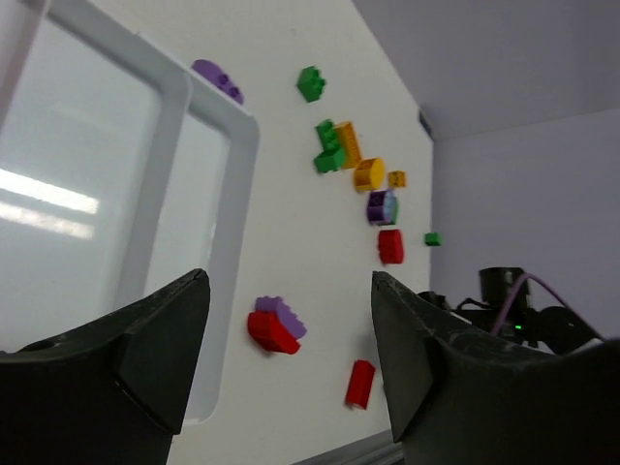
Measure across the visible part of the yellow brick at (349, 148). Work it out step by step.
Real span: about 6.9 cm
Endpoints: (344, 121), (353, 168)
Apparent span = sqrt((353 - 344)^2 + (168 - 121)^2) = 48 px
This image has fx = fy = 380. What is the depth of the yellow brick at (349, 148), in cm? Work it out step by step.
Distance = focal length * real span / apparent span = 380 * 6.9 / 48 = 54.6 cm
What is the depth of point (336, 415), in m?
0.533
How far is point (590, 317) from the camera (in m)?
0.760
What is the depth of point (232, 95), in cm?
37.0
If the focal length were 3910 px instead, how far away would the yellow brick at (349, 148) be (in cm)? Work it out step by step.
Distance = focal length * real span / apparent span = 3910 * 6.9 / 48 = 562.1 cm
